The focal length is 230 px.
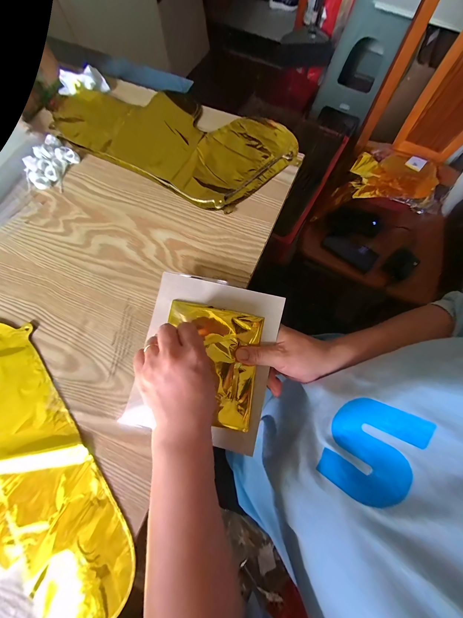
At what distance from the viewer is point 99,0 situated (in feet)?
3.335

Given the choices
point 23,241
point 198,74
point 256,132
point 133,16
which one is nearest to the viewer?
point 23,241

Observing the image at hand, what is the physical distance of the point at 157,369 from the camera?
0.209 meters

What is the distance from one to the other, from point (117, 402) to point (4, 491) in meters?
0.156

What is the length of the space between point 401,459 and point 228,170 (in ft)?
1.393

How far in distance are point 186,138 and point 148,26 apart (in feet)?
4.207

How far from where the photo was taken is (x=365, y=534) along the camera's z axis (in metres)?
0.144

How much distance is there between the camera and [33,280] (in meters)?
0.340

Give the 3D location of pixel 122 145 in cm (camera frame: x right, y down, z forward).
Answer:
(-19.6, -29.5, 41.1)

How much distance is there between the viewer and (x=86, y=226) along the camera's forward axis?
36.6cm

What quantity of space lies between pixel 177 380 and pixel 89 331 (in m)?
0.190

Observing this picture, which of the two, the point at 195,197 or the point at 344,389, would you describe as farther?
the point at 195,197

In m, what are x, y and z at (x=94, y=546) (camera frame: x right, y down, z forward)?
(-0.150, 0.260, 0.251)

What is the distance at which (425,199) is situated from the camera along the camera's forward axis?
26.62 inches

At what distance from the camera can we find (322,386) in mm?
260

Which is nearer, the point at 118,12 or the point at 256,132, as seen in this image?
the point at 256,132

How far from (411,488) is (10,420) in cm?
41.3

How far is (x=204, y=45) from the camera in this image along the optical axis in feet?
3.953

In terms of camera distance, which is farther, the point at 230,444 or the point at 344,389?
the point at 230,444

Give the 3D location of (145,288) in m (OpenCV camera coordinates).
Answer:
(-0.125, -0.029, 0.333)

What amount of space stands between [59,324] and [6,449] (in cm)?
15.7

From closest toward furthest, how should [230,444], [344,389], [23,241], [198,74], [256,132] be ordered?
1. [344,389]
2. [230,444]
3. [23,241]
4. [256,132]
5. [198,74]

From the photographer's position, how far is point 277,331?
289mm
